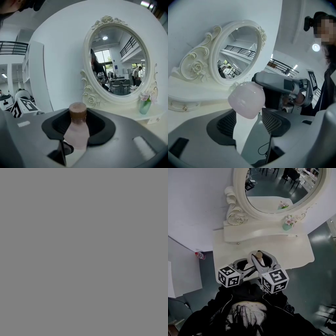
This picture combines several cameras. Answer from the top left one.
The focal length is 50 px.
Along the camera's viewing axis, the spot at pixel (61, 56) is 45.2 cm out.
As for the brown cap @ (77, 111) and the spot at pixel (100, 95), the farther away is the spot at pixel (100, 95).
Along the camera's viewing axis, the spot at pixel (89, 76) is 34.6 cm out.
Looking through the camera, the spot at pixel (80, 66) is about 38.4 cm away.
